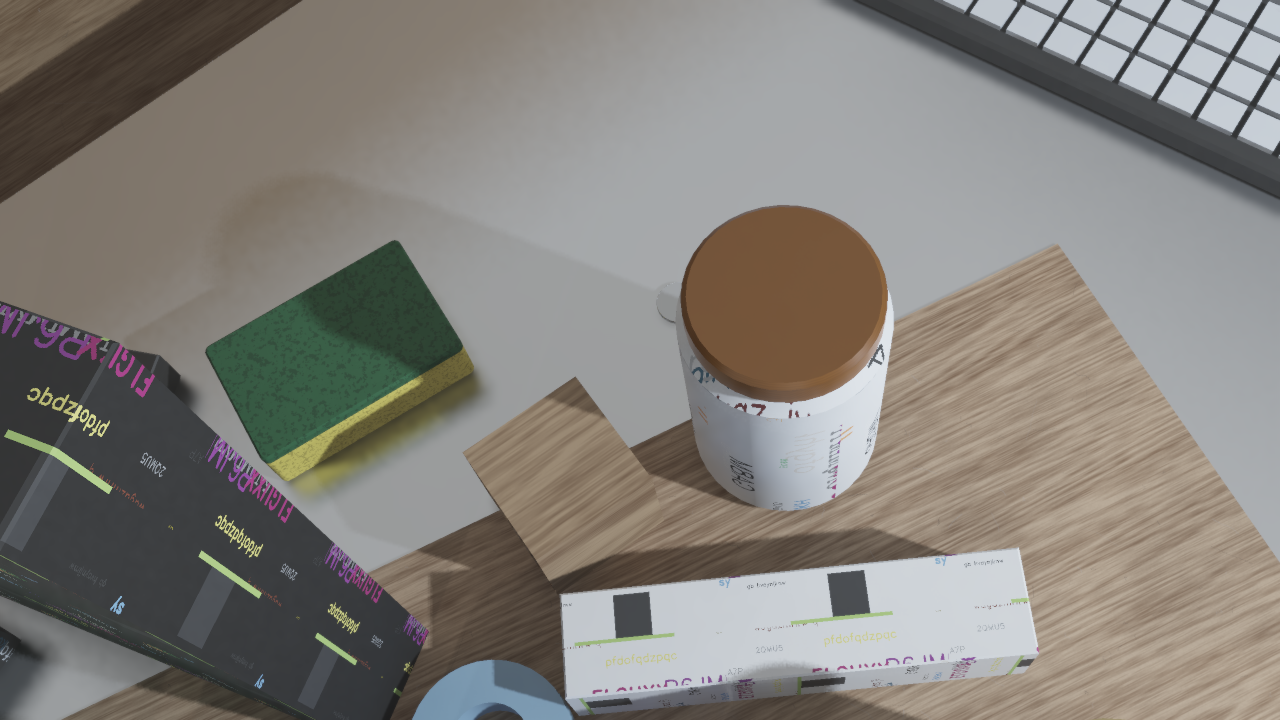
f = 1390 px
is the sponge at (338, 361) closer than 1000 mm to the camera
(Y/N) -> Y
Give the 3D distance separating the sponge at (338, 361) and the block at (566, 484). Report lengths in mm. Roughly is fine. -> I'd say 127 mm.
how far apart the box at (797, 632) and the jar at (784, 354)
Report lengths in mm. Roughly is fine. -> Approximately 119 mm.
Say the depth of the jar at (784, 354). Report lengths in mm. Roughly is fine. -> Somewhere near 469 mm.
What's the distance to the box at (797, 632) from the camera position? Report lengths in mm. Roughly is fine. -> Estimated at 525 mm.
